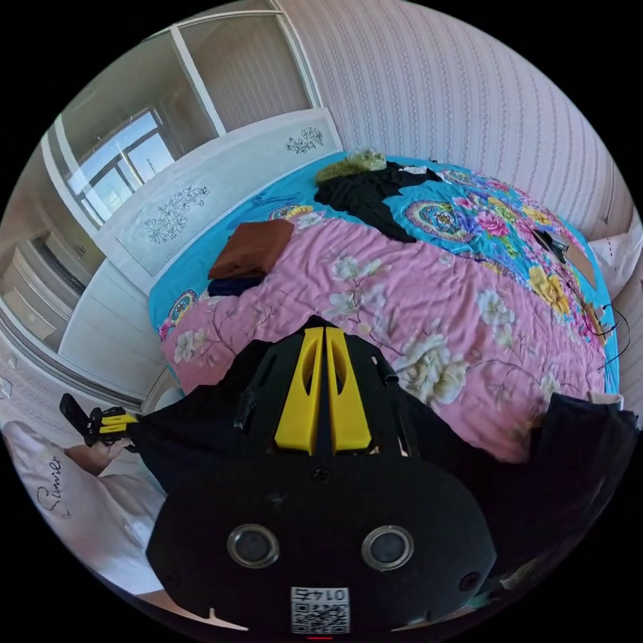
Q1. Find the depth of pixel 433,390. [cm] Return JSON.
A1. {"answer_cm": 35}

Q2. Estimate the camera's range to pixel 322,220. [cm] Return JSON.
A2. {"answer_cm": 73}

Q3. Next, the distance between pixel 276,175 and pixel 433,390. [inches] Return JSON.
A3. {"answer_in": 62}

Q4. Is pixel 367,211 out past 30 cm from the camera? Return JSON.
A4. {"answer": true}

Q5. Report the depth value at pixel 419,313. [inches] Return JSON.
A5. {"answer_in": 17}

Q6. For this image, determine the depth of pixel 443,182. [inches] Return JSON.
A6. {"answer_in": 30}

